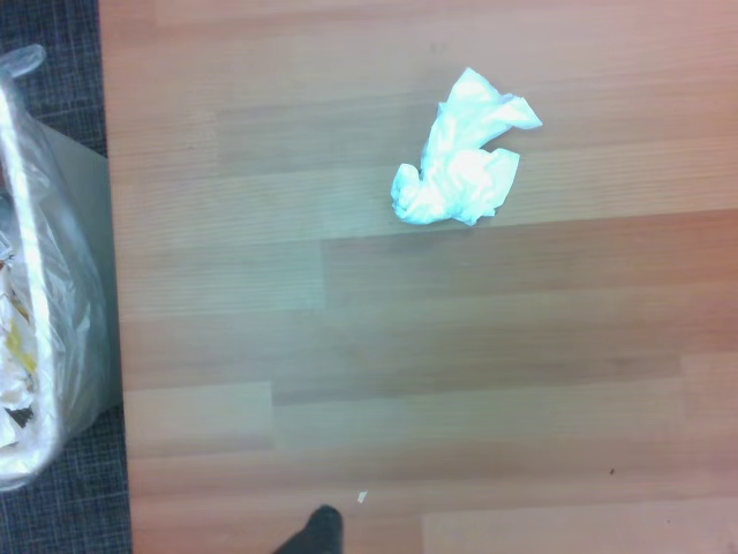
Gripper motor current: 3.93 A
### Tell me the distance from the camera to pixel [581, 463]. I need it in centimeters. Format: JSON
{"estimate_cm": 42.7}

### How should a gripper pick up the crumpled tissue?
Pinch it gently from above.

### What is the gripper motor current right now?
3.93 A

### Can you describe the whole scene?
A crumpled, pale tissue lies on a surface of wooden strips, with a few tiny specks nearer the bottom. On the left, a bin with a clear plastic liner holds some rubbish and stands against a dark, textured fabric or carpet. A dark shape, probably part of the gripper, pokes in at the bottom edge.

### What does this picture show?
It shows a wooden surface seen from above, with a crumpled white tissue on it and a lined trash bin at the left edge.

### Say the depth of the point at [461, 163]. I need it in centimeters. Format: JSON
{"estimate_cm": 40.4}

